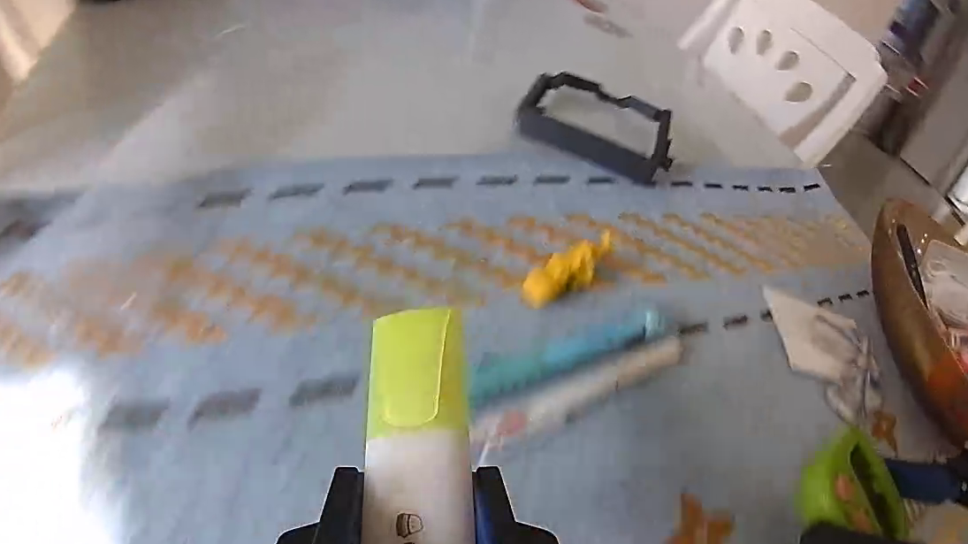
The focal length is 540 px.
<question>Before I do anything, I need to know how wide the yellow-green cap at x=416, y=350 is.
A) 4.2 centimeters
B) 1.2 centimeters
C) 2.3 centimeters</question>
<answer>C</answer>
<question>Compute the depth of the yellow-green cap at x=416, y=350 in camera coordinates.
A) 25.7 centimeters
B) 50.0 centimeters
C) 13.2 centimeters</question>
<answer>C</answer>
